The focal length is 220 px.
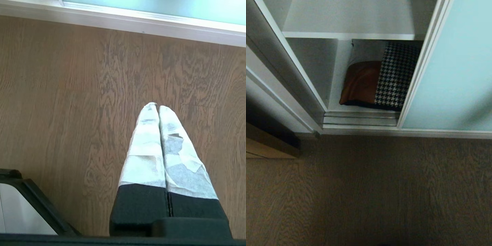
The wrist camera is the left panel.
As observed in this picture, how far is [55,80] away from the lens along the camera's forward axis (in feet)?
2.349

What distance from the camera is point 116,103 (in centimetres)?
70.1

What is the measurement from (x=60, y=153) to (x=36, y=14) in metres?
0.461

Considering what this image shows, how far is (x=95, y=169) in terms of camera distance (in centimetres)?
67.0

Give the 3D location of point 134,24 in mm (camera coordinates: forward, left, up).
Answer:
(704, -38, 319)

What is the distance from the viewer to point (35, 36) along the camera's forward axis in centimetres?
74.0

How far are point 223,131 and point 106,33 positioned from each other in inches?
19.72

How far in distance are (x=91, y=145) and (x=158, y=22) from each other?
0.439m

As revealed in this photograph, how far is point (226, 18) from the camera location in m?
0.614

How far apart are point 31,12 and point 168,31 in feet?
1.482

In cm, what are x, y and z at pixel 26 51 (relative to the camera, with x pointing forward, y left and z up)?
(73.2, 31.3, 23.3)

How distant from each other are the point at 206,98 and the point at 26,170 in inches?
23.70

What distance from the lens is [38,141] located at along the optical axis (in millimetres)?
686

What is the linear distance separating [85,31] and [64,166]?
447 mm

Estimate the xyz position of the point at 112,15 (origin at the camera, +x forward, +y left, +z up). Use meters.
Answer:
(0.679, 0.032, 0.334)

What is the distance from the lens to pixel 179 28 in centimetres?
68.9

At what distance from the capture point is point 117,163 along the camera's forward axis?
2.205 feet

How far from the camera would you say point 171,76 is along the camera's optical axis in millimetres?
711
